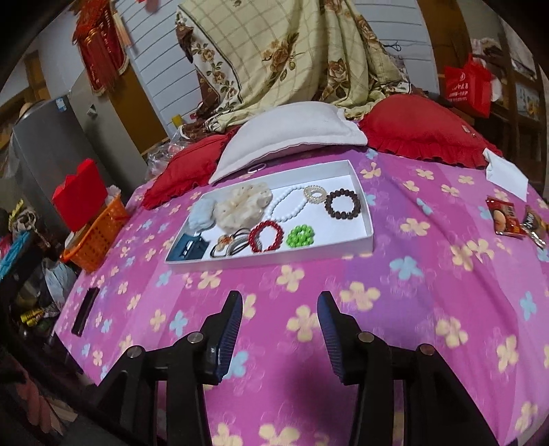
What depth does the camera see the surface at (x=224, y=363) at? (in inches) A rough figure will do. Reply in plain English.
It's 3 inches away.
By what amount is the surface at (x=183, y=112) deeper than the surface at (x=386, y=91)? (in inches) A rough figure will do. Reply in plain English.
The surface at (x=183, y=112) is farther by 14 inches.
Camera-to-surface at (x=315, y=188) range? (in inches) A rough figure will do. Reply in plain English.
The surface at (x=315, y=188) sits about 14 inches away.
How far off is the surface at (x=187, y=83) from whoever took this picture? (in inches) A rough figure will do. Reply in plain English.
I'd estimate 37 inches.
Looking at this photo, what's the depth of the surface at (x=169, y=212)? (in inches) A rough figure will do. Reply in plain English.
It's roughly 22 inches from the lens.
